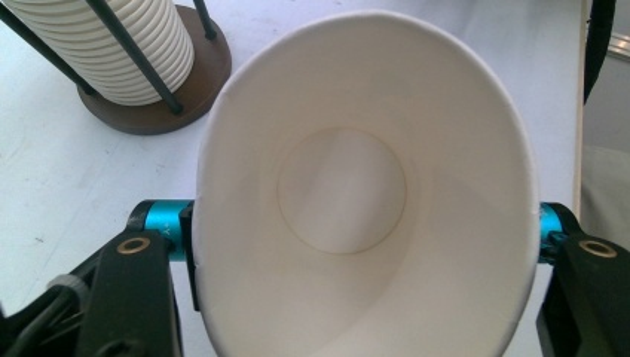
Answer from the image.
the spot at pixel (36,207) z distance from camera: 202 millimeters.
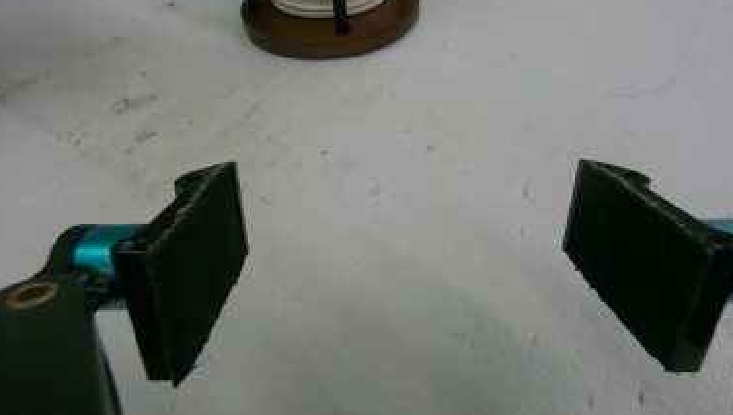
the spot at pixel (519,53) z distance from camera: 222 millimeters.
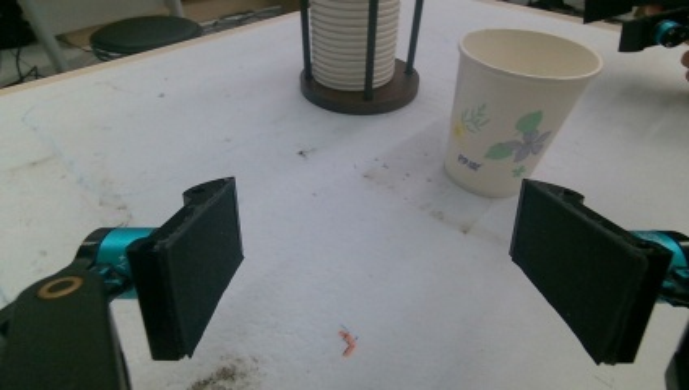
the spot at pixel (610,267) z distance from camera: 69 millimeters.
